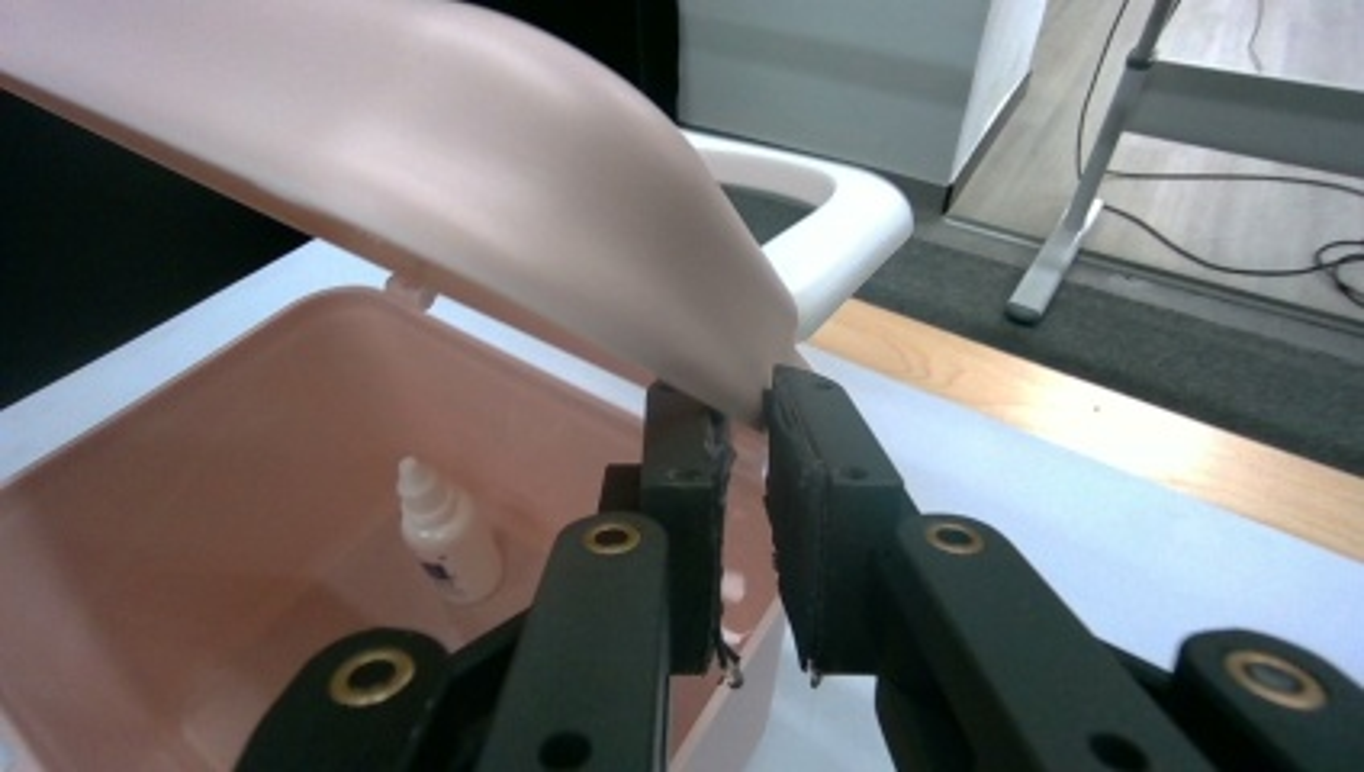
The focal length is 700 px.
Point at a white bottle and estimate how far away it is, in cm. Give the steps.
Pixel: (448, 535)
Endpoints: (414, 547), (474, 510)
Span in the image = sqrt((474 - 414)^2 + (547 - 510)^2) = 70 px
True span: about 2.8 cm
Distance = focal length * true span / span in the image = 700 * 2.8 / 70 = 28.0 cm
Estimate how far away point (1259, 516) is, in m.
0.350
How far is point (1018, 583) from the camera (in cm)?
6.2
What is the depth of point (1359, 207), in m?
1.585
